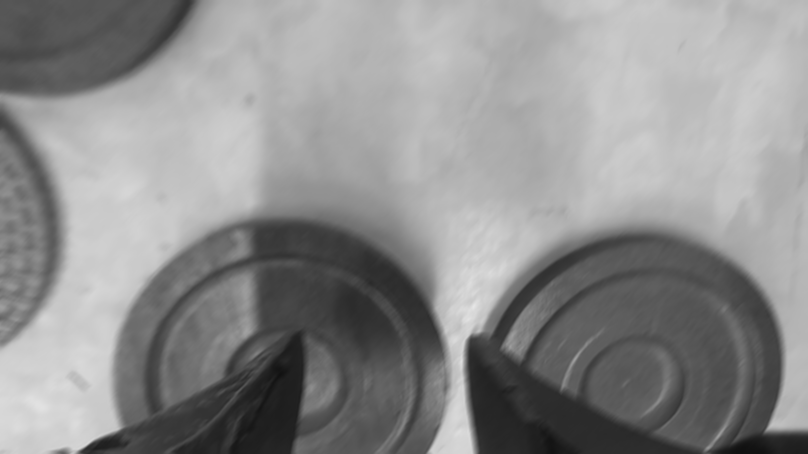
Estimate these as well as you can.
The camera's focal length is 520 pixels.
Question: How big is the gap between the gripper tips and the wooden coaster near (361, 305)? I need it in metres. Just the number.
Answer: 0.023

